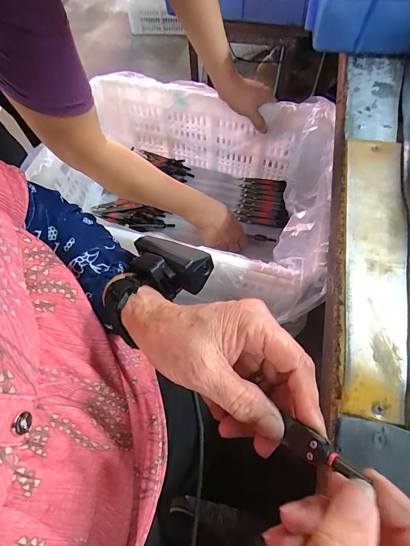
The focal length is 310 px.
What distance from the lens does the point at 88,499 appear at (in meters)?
0.226

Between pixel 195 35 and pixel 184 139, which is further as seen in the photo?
pixel 184 139

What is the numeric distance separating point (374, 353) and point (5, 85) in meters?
0.434

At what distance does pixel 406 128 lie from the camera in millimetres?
343

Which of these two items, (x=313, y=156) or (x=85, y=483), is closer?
(x=85, y=483)

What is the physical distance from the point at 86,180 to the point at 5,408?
0.518m

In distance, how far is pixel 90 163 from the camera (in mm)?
426

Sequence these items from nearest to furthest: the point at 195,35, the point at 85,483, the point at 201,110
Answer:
1. the point at 85,483
2. the point at 195,35
3. the point at 201,110

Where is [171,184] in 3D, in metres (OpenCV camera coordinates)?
(-0.055, -0.144, 0.499)

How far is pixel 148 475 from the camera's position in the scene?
0.286 metres

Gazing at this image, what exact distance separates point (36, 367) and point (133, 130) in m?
0.636

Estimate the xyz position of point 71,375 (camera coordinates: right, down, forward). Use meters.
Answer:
(-0.097, 0.074, 0.223)

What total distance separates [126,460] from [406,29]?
0.563 metres

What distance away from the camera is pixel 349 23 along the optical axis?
374 mm

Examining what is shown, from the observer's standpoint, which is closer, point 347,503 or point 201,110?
point 347,503

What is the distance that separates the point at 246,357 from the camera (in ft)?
0.664

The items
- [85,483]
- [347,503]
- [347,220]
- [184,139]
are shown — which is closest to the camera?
[347,503]

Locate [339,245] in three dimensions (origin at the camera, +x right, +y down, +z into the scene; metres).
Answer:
(0.129, -0.027, 0.294)

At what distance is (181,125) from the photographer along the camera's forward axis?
0.634 m

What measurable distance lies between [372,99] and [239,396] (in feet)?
1.287

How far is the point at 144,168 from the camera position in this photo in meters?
0.475

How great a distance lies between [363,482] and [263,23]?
0.893m

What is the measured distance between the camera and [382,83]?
388 mm
